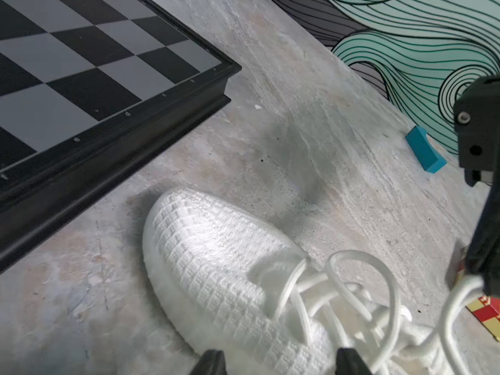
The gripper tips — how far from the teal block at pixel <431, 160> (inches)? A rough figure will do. Estimated at 17 inches.
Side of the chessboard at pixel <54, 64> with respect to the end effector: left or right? Pretty sure it's left.
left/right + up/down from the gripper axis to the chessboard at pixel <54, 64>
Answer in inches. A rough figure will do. Move the gripper 5 inches to the left and 4 inches up.
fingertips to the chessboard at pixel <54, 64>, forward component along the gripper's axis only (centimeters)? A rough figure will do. 12 centimeters ahead.
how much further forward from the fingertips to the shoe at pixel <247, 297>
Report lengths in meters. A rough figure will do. About 0.04 meters along the axis.
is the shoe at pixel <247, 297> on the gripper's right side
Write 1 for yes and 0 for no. 0
